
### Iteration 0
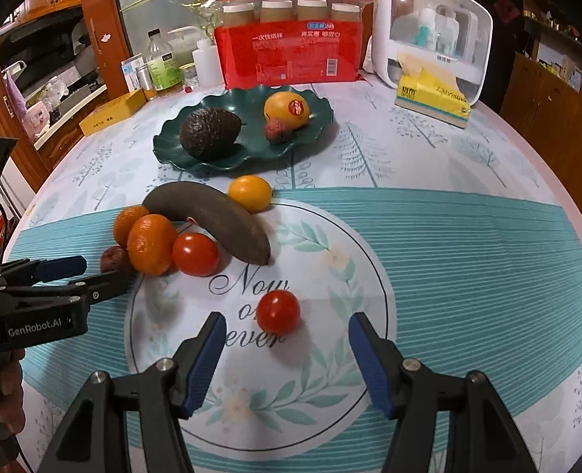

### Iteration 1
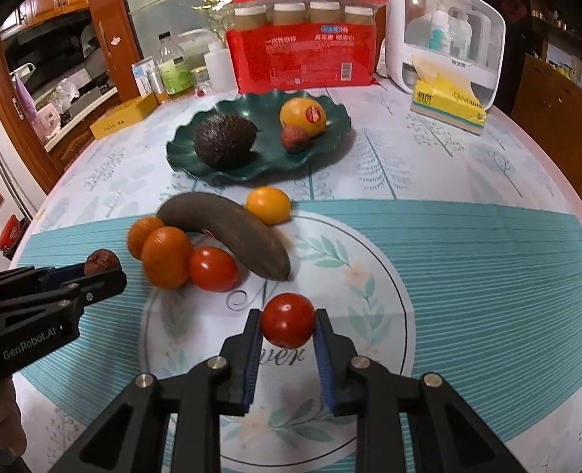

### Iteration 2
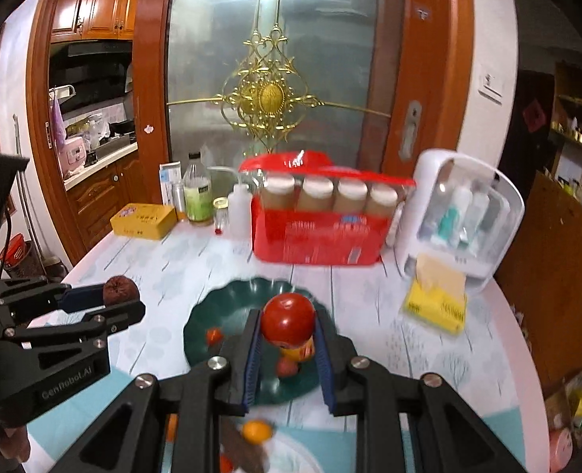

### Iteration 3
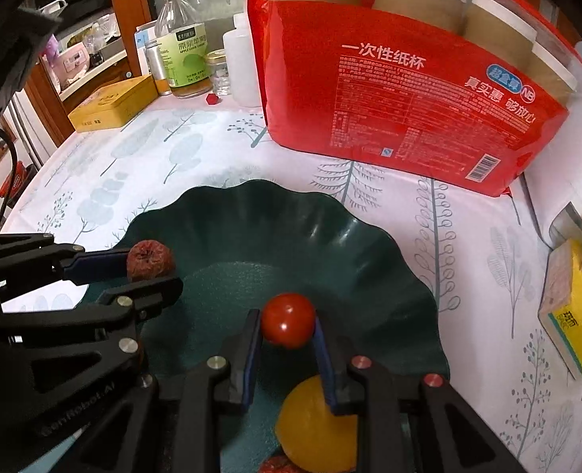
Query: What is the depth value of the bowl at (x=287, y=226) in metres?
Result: 0.162 m
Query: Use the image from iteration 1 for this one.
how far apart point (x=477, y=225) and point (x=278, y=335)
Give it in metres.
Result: 0.218 m
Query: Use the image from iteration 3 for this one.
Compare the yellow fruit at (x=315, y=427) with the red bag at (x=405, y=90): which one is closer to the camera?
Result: the yellow fruit
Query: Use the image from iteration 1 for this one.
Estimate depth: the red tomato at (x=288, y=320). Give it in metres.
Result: 0.101 m
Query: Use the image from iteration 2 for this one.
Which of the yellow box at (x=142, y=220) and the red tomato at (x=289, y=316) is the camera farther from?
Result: the yellow box
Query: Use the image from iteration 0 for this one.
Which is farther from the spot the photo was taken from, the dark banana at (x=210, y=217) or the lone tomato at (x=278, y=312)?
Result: the dark banana
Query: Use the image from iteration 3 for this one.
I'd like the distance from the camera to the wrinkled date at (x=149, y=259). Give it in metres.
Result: 0.125 m
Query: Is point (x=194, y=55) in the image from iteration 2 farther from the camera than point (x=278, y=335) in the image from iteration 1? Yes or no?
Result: yes
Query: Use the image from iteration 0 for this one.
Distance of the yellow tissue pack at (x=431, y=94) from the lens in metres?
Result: 0.308 m
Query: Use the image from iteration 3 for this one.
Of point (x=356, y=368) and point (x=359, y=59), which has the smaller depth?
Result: point (x=356, y=368)
